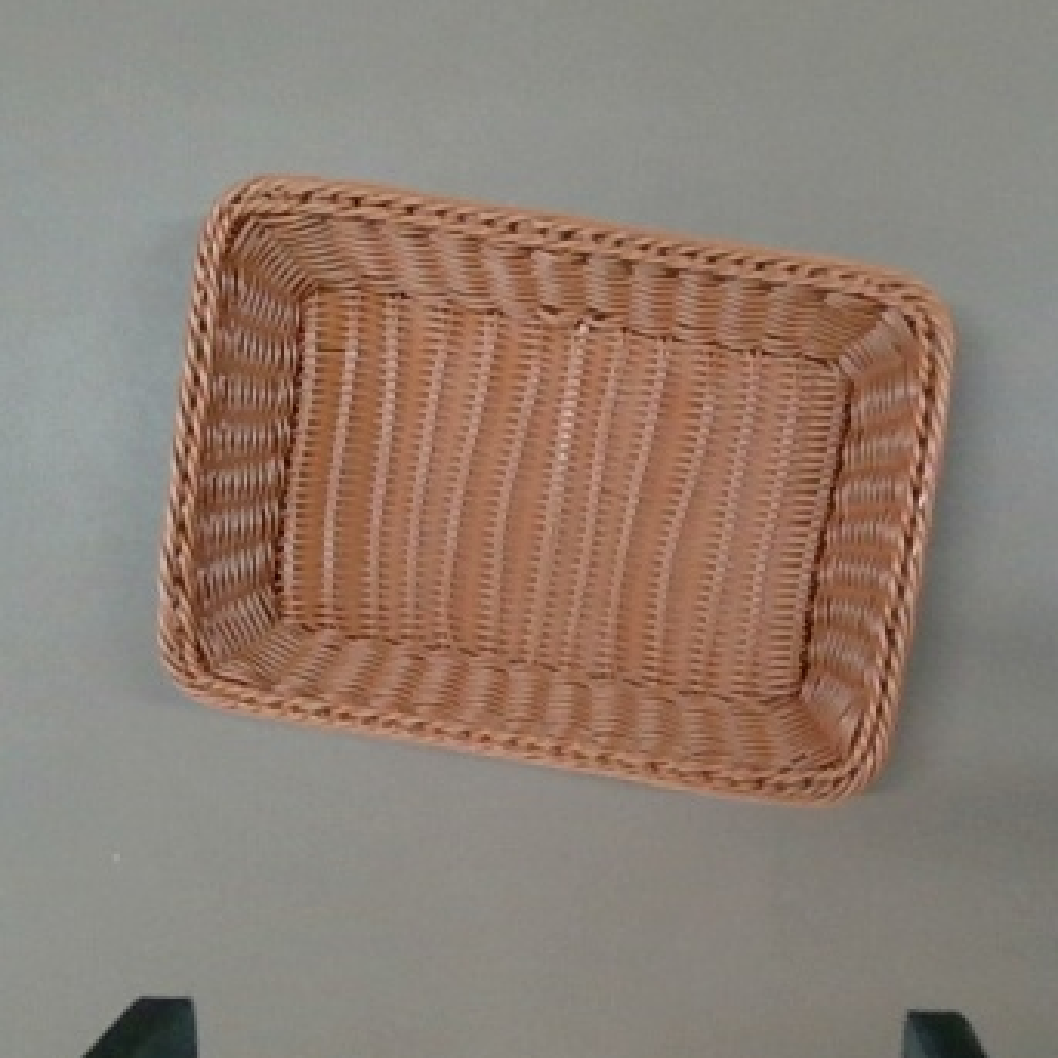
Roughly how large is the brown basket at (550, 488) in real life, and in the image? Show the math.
Physical size ≈ 34.5 cm
Opposite edges: (177, 430), (920, 549)
Size in pixels = √((920 - 177)² + (549 - 430)²) = 752 px
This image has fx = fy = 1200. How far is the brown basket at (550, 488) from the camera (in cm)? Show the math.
Depth = focal length × physical size / size in pixels = 1200 × 34.5 / 752 = 55.1 cm
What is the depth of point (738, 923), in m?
0.622
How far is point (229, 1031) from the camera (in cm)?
63.6
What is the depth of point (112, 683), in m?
0.619
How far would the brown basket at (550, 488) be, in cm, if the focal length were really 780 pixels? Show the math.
Depth = focal length × physical size / size in pixels = 780 × 34.5 / 752 = 35.8 cm
